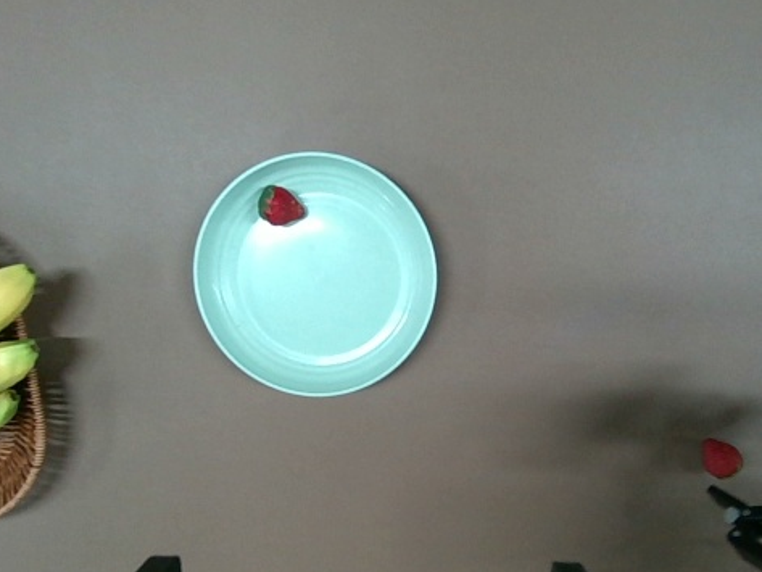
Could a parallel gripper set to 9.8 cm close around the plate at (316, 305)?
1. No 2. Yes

1

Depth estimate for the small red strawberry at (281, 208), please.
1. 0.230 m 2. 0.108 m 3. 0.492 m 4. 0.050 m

3

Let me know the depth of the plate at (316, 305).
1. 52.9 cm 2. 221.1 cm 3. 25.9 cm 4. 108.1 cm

1

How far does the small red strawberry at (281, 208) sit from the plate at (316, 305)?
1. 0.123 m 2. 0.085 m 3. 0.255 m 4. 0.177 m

2

